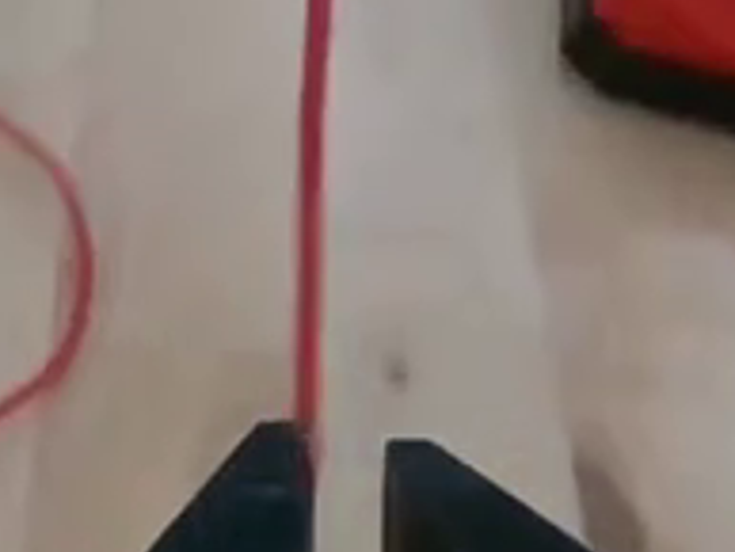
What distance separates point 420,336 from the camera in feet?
0.71

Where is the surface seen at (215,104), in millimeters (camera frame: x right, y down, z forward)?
(-31, -34, 241)

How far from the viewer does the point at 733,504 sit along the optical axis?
0.699 ft

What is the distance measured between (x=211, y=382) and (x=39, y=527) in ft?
0.12

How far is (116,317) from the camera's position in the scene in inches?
7.98

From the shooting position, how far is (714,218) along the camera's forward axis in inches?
10.16

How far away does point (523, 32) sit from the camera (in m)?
0.28

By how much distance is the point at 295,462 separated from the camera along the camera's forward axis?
97 millimetres

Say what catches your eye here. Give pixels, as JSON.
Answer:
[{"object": "red cord strand", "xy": [321, 36]}]

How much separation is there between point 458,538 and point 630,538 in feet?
0.41

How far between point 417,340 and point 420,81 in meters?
0.07

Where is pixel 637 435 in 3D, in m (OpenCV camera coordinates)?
(0.045, 0.027, 0.216)

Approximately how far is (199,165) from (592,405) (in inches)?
3.26

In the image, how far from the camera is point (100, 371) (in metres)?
0.20

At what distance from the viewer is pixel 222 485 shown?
91 millimetres
